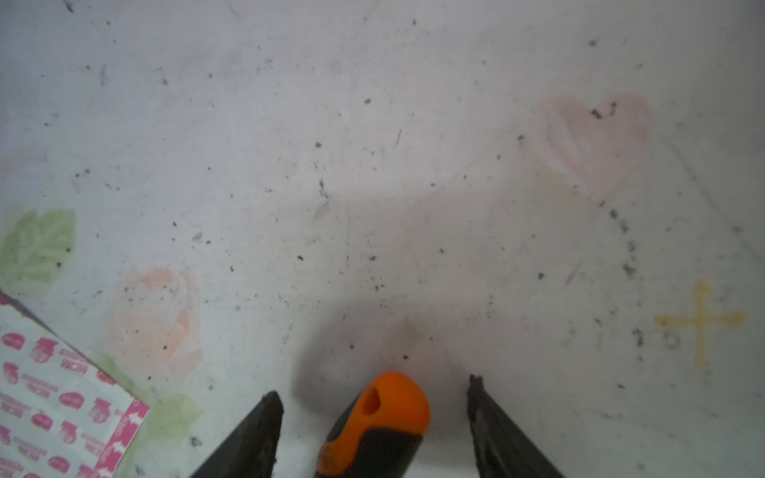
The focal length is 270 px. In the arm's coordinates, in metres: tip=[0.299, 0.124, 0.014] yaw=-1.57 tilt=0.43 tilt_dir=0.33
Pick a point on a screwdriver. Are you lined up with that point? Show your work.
Screwdriver: pixel (373, 440)
Going straight down, the gripper lands at: (372, 404)
Error right in the picture ≈ 0.002 m
Error up in the picture ≈ -0.003 m
Picture right, in the arm's axes = (cos(yaw), sin(yaw)) = (cos(-1.57), sin(-1.57)) = (0.001, -1.000)
Picture up, in the arm's axes = (-sin(yaw), cos(yaw)) = (1.000, 0.001)
Move = error right × picture right + error up × picture up = 0.002 × (0.001, -1.000) + (-0.003) × (1.000, 0.001) = (-0.003, -0.002) m
New position = tip + move = (0.299, 0.124) + (-0.003, -0.002) = (0.296, 0.122) m
Length of the move = √((-0.003)² + (-0.002)²) = 0.004 m
Lined up (within 0.02 m)? 0.004 < 0.02, so yes
